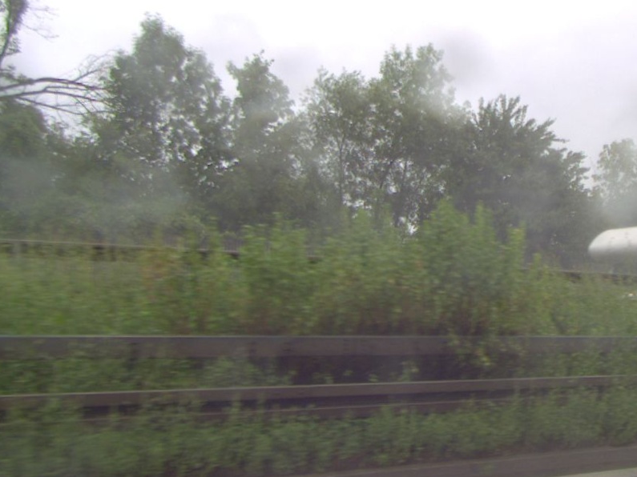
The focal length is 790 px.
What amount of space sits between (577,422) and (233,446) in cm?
370

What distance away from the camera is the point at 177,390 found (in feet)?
22.0

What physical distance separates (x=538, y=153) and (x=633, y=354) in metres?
27.3

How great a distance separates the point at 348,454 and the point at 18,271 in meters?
3.24

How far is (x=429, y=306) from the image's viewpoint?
7517 mm

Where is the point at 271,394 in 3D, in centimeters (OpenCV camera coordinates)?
(-41, 133, 698)

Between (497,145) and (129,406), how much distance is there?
31093 mm

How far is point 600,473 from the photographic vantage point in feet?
26.0

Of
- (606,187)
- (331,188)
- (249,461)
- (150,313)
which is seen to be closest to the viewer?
(249,461)

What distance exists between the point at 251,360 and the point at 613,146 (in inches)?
1494

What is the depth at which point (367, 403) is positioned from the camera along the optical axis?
7264 mm

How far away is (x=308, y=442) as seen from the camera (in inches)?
270

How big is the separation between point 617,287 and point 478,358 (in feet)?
13.6

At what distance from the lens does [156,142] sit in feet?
109

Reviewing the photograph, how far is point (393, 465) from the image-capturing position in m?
7.08

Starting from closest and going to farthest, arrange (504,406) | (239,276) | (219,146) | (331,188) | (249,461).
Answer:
(249,461), (504,406), (239,276), (219,146), (331,188)

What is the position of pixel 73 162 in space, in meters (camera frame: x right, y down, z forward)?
(-10.48, -3.05, 36.26)

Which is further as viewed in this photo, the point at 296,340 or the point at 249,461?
the point at 296,340

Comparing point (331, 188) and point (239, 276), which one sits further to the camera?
point (331, 188)

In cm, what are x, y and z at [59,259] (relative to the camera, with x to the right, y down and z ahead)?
(-236, 21, 766)

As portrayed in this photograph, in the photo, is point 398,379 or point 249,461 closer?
point 249,461

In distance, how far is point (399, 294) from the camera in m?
7.78

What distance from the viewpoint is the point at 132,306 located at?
706 cm
